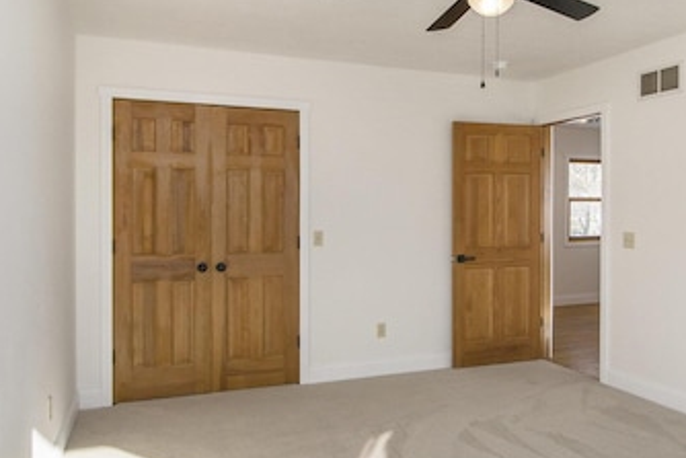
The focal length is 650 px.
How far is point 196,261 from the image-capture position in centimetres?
501

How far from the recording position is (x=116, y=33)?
15.5ft

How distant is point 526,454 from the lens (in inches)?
136

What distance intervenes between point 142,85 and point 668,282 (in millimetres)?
3961

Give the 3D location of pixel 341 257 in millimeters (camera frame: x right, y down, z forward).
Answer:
(16, 233, 5295)

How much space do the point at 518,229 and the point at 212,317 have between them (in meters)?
2.65

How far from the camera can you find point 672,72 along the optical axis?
13.6ft

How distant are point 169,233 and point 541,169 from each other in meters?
3.14

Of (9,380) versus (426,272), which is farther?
(426,272)

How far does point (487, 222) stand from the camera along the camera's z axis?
5530 mm

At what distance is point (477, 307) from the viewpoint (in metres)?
5.52

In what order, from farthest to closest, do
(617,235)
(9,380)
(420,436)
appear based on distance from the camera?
(617,235)
(420,436)
(9,380)

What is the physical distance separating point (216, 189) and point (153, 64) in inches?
38.7

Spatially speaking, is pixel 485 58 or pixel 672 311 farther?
pixel 485 58

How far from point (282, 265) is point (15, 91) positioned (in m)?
2.75

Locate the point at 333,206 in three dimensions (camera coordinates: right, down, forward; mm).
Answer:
(-49, -179, 5267)

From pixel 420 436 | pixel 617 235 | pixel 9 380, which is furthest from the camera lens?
pixel 617 235

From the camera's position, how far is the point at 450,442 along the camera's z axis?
146 inches

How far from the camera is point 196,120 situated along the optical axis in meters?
5.00

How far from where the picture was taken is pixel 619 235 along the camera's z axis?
4.72 meters

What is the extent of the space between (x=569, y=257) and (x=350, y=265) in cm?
472

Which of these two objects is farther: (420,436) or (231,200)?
(231,200)

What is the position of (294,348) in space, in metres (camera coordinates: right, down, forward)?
(-0.35, 0.93, 5.21)
